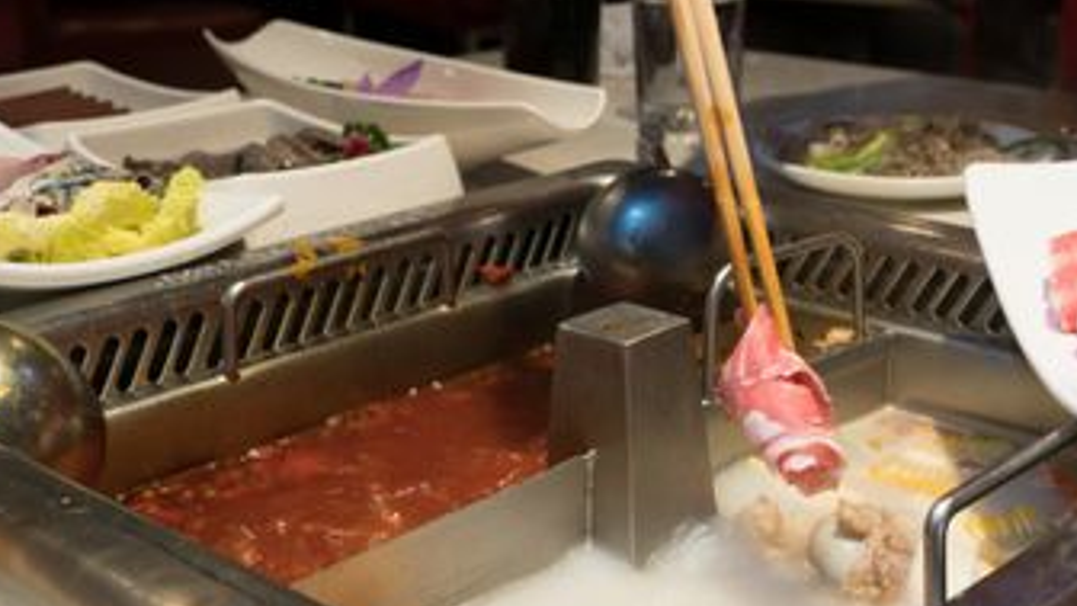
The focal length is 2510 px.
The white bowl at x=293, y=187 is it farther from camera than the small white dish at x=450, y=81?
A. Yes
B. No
B
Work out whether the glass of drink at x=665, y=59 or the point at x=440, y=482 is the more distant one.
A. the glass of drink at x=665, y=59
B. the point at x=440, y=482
A
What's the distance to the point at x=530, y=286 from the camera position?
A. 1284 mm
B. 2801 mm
A
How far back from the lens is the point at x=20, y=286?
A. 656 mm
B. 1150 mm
B
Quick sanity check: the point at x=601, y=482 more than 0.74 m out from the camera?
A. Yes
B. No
A
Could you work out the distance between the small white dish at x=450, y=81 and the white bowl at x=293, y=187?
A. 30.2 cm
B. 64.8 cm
A
